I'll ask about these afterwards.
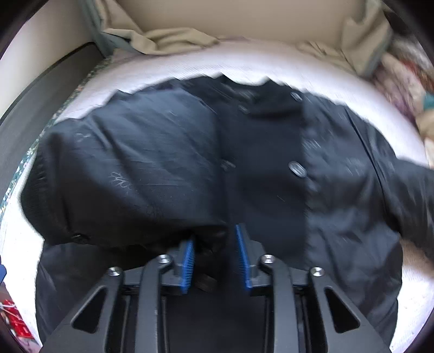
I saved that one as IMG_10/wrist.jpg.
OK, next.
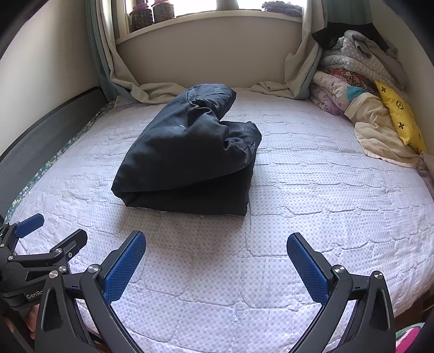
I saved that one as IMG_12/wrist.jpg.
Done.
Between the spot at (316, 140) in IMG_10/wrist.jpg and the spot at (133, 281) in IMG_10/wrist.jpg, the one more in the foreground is the spot at (133, 281) in IMG_10/wrist.jpg.
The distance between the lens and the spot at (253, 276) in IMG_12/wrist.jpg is 190 mm.
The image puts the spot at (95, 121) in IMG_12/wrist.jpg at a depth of 812 mm.
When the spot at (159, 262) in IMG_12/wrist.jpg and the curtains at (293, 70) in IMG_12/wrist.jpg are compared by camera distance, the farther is the curtains at (293, 70) in IMG_12/wrist.jpg.
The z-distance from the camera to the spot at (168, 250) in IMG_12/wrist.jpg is 234 mm.
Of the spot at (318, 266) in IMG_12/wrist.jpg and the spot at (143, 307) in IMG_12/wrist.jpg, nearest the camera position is the spot at (318, 266) in IMG_12/wrist.jpg.
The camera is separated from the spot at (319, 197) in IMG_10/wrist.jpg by 147 mm.
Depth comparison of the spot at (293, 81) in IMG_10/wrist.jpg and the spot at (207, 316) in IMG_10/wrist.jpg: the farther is the spot at (293, 81) in IMG_10/wrist.jpg.
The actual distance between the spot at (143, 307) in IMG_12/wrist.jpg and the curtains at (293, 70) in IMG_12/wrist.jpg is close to 1114 mm.
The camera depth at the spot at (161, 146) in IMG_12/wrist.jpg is 216 mm.
